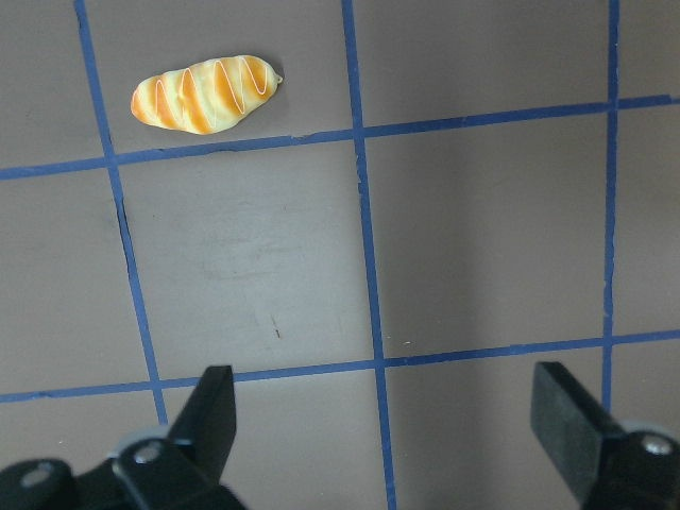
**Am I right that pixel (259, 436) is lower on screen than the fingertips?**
yes

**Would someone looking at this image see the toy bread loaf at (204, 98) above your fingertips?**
yes

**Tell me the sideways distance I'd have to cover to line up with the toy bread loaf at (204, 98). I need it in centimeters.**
left: 14.2

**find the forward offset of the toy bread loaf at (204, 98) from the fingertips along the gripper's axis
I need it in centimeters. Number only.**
29.5

